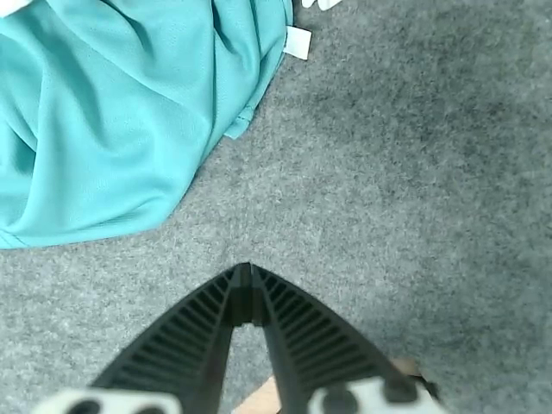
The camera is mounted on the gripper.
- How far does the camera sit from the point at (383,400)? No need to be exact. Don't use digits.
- seven centimetres
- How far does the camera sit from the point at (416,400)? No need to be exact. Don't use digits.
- seven centimetres
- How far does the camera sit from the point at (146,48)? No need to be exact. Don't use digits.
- eighteen centimetres
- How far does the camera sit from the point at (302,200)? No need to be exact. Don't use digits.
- twenty-two centimetres
